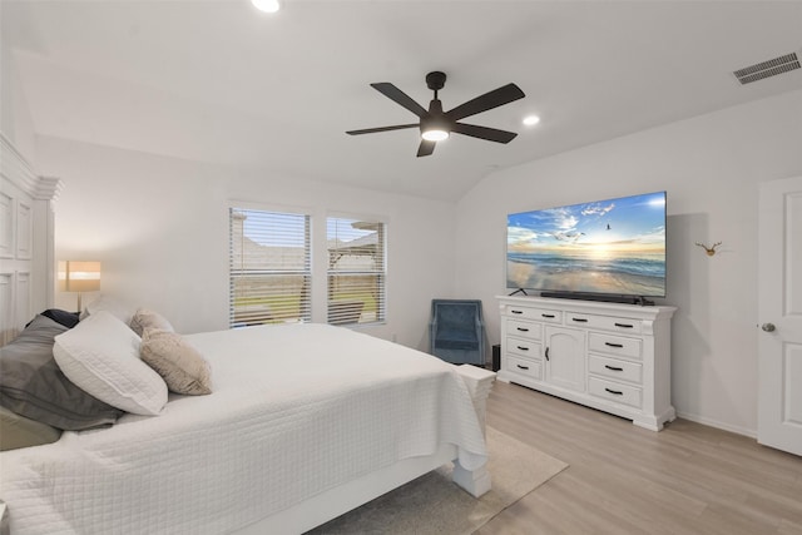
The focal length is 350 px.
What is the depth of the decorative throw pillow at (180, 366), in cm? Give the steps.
Edges: (146, 329), (204, 395)
Actual span: about 39.2 cm
Span in pixels = sqrt((204 - 146)^2 + (395 - 329)^2) = 88 px
Depth = focal length * actual span / span in pixels = 350 * 39.2 / 88 = 155.9 cm
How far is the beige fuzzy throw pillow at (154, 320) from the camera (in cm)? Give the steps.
Edges: (128, 325), (168, 320)
Actual span: about 27.6 cm
Span in pixels = sqrt((168 - 128)^2 + (325 - 320)^2) = 40 px
Depth = focal length * actual span / span in pixels = 350 * 27.6 / 40 = 241.5 cm
